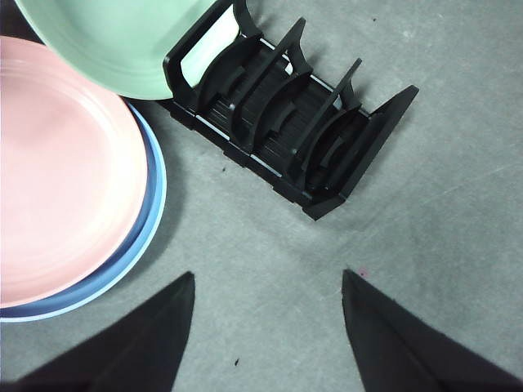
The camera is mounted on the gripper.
**To move the green plate at (117, 41) to the centre of the picture, should it be slid left or right?**
right

**If this photo were rotated a quarter turn clockwise, which part would the blue plate at (113, 269) end up in, top or bottom?**
top

